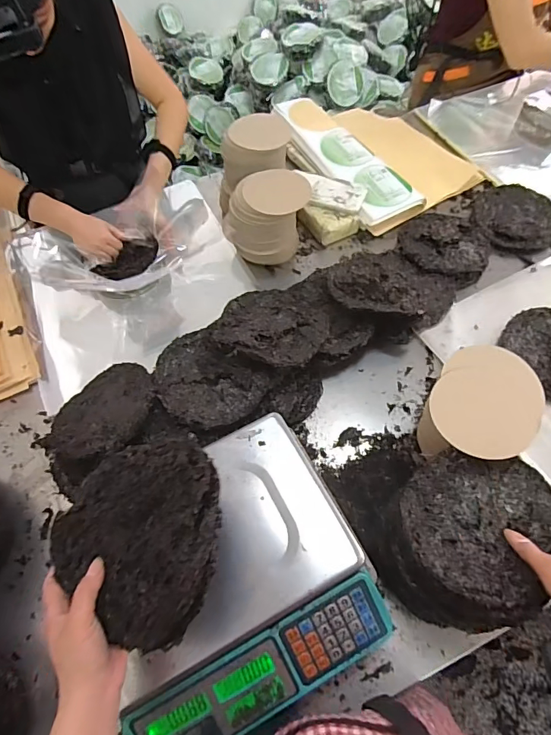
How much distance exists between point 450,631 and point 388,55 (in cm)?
209.0

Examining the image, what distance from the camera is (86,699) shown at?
0.36 m

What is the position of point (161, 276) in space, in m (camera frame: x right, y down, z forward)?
(-0.247, -0.198, 0.937)

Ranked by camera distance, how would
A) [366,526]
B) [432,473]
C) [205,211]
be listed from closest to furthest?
[432,473], [366,526], [205,211]

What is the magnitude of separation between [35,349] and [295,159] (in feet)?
2.49

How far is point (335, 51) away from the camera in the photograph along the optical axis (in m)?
1.67

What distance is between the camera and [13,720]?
533 mm

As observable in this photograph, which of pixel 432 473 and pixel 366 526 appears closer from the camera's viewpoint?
pixel 432 473

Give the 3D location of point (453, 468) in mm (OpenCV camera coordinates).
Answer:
(244, 139, 591)

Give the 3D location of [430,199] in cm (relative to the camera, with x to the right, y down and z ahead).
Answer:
(39.3, -42.5, 109.0)

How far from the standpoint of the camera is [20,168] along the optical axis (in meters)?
1.00

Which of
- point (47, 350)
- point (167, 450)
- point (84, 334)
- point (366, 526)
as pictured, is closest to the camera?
point (167, 450)

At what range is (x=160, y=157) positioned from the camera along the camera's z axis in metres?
0.95

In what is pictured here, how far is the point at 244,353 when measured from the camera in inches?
28.77

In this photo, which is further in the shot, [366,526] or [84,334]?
[84,334]

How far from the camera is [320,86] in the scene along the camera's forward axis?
161.5 cm

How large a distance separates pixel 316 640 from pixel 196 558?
9.57 inches

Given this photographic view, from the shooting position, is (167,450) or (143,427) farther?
(143,427)

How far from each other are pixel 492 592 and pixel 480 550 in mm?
47

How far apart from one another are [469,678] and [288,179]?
1.31 m

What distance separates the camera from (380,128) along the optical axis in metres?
1.25

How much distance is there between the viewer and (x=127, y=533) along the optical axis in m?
0.42

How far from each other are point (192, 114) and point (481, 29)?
1.08m
